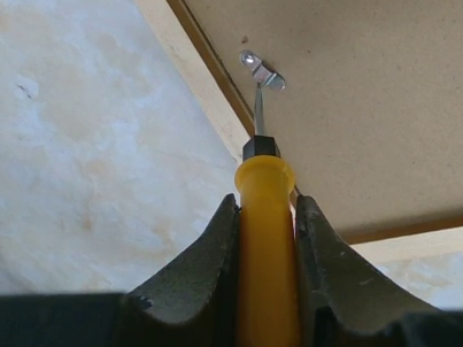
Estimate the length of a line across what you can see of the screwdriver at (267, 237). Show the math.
Physical size ≈ 1.3 cm
Opposite edges: (239, 237), (292, 237)
Size in the image = 292 - 239 = 53 px
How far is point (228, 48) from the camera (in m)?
0.213
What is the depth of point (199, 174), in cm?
27.4
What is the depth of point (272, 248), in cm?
11.5
